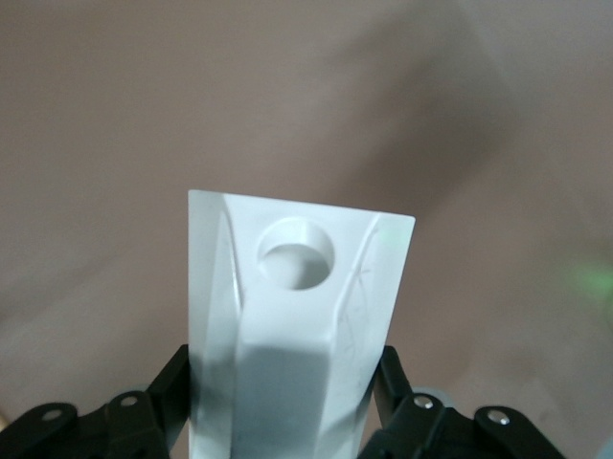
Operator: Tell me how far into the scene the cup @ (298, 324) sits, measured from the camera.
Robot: 0.105 m
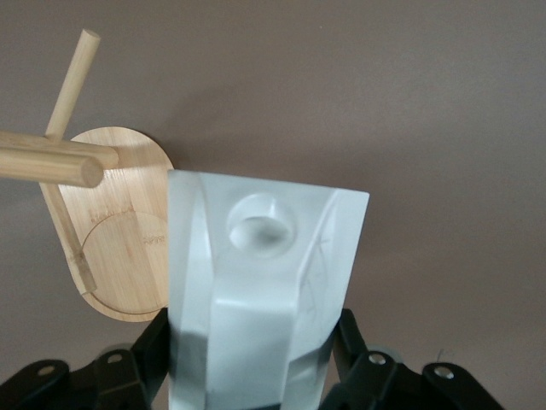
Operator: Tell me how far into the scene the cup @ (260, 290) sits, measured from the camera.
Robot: 0.105 m
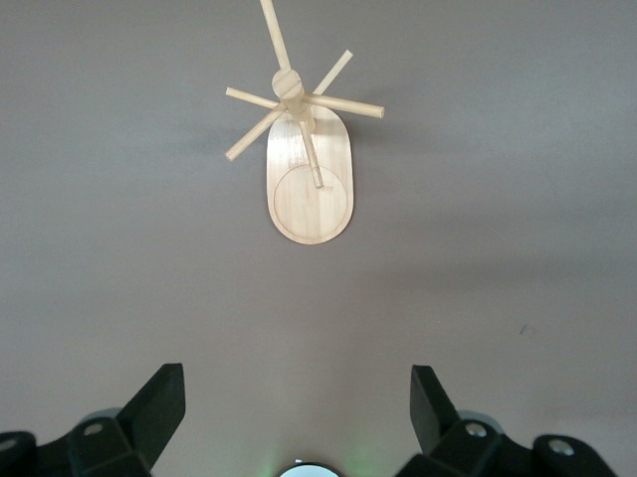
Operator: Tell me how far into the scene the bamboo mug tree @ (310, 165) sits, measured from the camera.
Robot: 0.609 m
